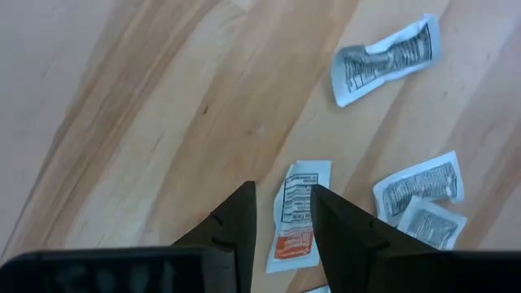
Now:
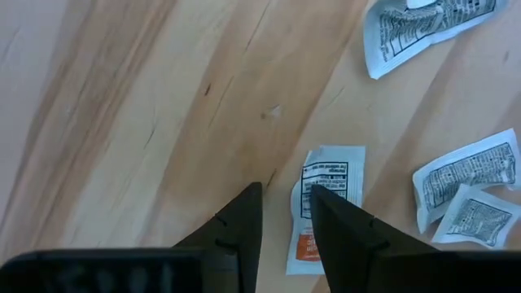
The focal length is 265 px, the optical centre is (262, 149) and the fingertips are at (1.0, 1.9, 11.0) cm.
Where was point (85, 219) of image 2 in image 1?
[92, 215]
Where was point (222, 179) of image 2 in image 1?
[213, 185]
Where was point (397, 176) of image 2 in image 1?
[360, 187]
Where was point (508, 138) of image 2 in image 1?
[451, 159]
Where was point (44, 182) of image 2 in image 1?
[61, 181]
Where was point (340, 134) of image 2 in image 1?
[313, 151]
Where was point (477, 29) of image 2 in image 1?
[420, 72]
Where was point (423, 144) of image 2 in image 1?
[382, 161]
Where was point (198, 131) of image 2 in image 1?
[195, 143]
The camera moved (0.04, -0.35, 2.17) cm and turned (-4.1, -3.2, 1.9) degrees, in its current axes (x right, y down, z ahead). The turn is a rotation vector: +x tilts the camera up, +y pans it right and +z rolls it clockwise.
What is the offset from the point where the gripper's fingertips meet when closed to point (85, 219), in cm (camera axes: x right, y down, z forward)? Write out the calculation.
Match in image 1: (92, 215)
Lens distortion: small
Corrected for the turn = (92, 215) rotated by (4.1, 3.2, -1.9) degrees = (116, 198)
Disparity in x = 116 - 85 = 31 px
Pixels from centre = 116 - 262 = -146 px
Depth = (focal length * move right - pixels from centre * move ahead) / disparity = (265 * 0.04 - (-146) * 2.17) / 31 = (10.6 - (-316.82)) / 31 = 327.42 / 31 = 10.6 cm
Right of the camera = (x - centre x) * depth / focal length = (85 - 262) * 10.6 / 265 = -7.1 cm
Down from the camera = (y - centre y) * depth / focal length = (219 - 149) * 10.6 / 265 = 2.8 cm
From the fingertips = (right, down, depth) - fingertips = (-7.1, 2.8, 10.6) - (1.0, 1.9, 11.0) = (-8.1, 0.9, -0.4) cm
Is that point where the fingertips would close? no
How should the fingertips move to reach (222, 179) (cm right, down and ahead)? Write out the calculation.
Match in image 1: (213, 185)
Lens distortion: small
Corrected for the turn = (213, 185) rotated by (4.1, 3.2, -1.9) degrees = (229, 167)
Disparity in y = 167 - 179 = -12 px
Pixels from centre = 167 - 149 = 18 px
Depth = (focal length * move down - pixels from centre * move ahead) / disparity = (265 * (-0.35) - 18 * 2.17) / (-12) = (-92.75 - 39.06) / (-12) = -131.81 / (-12) = 11.0 cm
Right of the camera = (x - centre x) * depth / focal length = (222 - 262) * 11.0 / 265 = -1.7 cm
Down from the camera = (y - centre y) * depth / focal length = (179 - 149) * 11.0 / 265 = 1.2 cm
From the fingertips = (right, down, depth) - fingertips = (-1.7, 1.2, 11.0) - (1.0, 1.9, 11.0) = (-2.7, -0.7, 0.0) cm
Is that point where the fingertips would close? maybe
